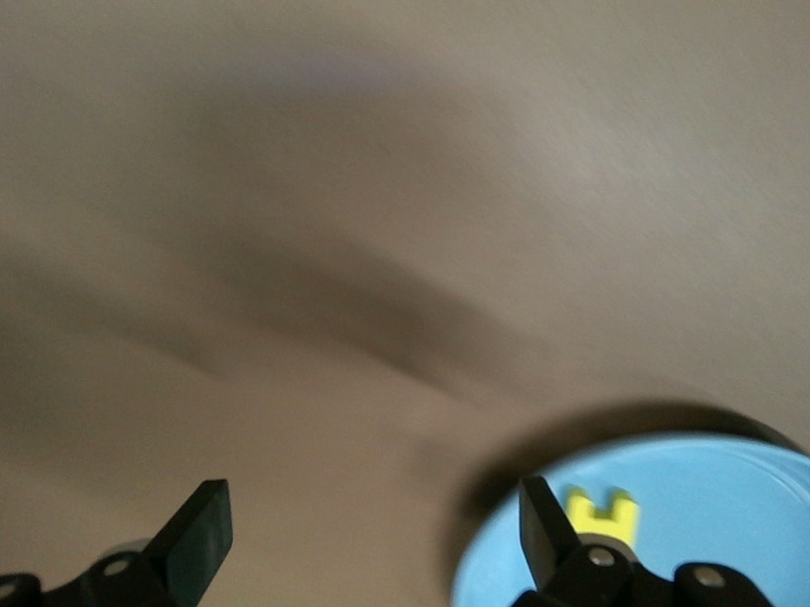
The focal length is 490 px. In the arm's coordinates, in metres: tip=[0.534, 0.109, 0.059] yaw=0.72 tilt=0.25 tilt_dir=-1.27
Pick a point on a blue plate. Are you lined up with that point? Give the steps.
Blue plate: pixel (722, 507)
Going straight down, the gripper lands at: (396, 390)
Offset right in the picture ≈ 0.151 m
Offset up in the picture ≈ -0.054 m
Picture right, in the arm's axes = (cos(yaw), sin(yaw)) = (cos(0.72), sin(0.72)) = (0.752, 0.659)
Picture up, in the arm's axes = (-sin(yaw), cos(yaw)) = (-0.659, 0.752)
Move = offset right · picture right + offset up · picture up = 0.151 · (0.752, 0.659) + (-0.054) · (-0.659, 0.752) = (0.149, 0.059) m
New position = tip + move = (0.534, 0.109) + (0.149, 0.059) = (0.683, 0.168) m
Distance to move = √(0.149² + 0.059²) = 0.160 m
Lined up (within 0.02 m)? 0.160 ≥ 0.02, so no
